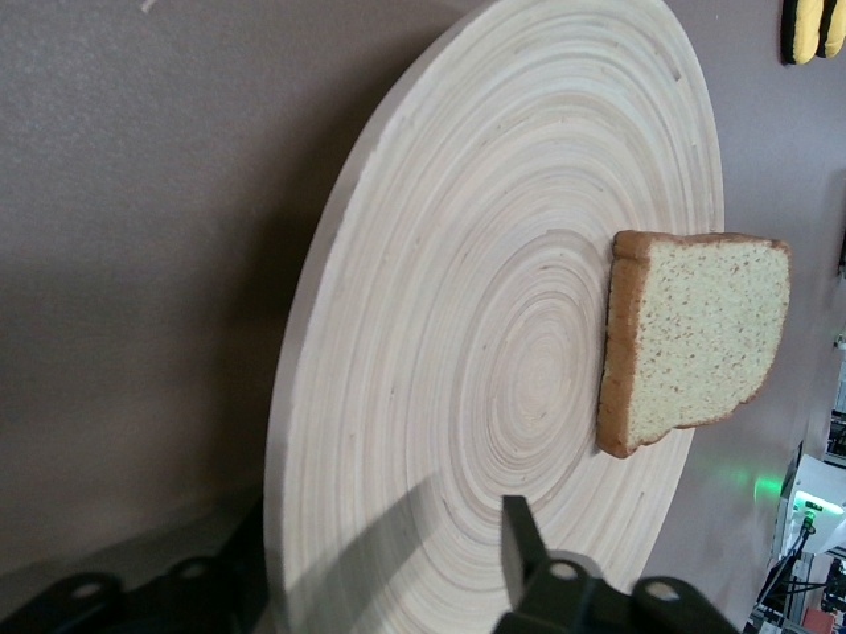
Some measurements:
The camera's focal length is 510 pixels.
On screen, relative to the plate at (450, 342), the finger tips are lower.
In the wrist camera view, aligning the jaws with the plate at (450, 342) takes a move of 1.8 cm to the right and 5.4 cm up.
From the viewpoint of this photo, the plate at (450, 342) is 17.5 cm away.
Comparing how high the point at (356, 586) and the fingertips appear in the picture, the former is lower.
